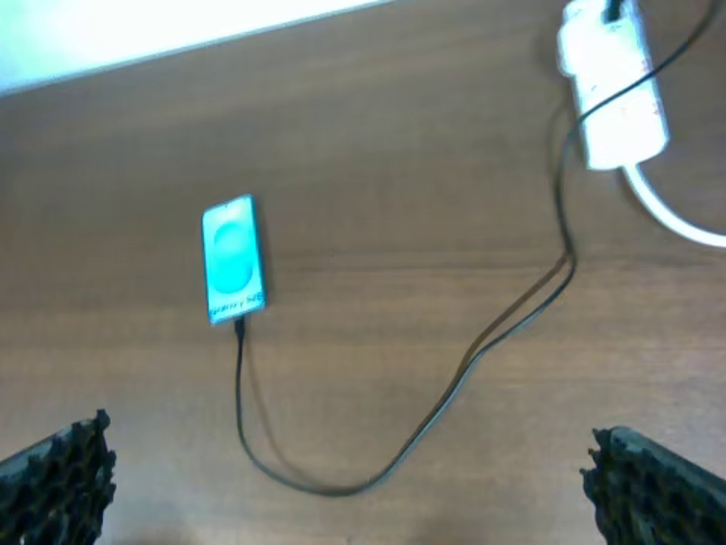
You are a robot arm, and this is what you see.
the point at (139,164) to the point at (639,516) depth separation = 592 millimeters
the point at (93,460) distance from the point at (139,164) = 666 millimeters
point-to-point distance the point at (688,159)–the point at (639,516) = 493 millimeters
